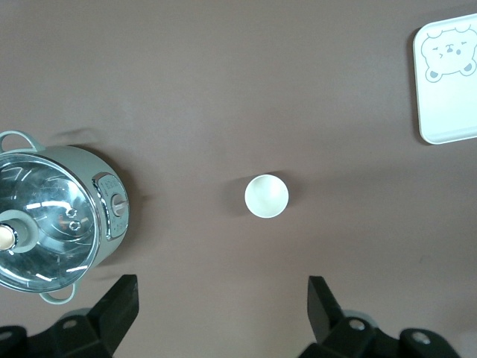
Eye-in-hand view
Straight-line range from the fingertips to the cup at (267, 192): 36.0 cm.
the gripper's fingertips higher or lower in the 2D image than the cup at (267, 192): Lower.
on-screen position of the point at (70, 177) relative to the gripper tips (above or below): Above.
